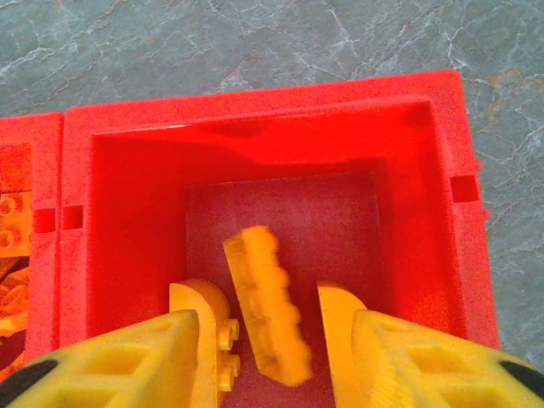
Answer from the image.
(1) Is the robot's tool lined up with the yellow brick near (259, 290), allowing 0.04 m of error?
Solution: Yes.
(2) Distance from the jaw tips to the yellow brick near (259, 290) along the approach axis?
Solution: The yellow brick near (259, 290): 36 mm.
